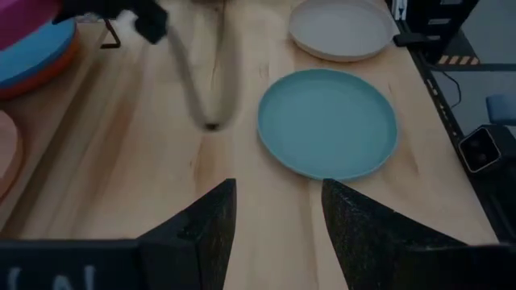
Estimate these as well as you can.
**quick one: does the orange plate at 51,72 move right or left to get to the blue plate at 328,129?**
Right.

**Which way must the tan plate at 11,147 move to be centred horizontally in the photo, right or left?**
Right.

**Answer down or up: on screen, which way is the blue plate at 328,129 from the orange plate at 51,72?**
Down.

